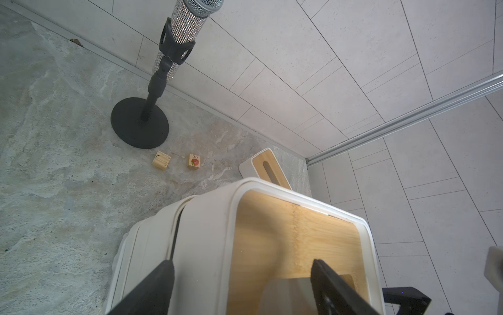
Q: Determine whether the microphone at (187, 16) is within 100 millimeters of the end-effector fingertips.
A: No
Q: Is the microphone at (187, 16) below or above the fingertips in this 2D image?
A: Above
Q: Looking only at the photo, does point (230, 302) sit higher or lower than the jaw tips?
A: Lower
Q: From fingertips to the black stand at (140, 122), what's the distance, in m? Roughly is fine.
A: 0.39 meters
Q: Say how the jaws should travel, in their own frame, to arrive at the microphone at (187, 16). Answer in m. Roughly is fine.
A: Left by 0.07 meters, up by 0.14 meters and forward by 0.21 meters
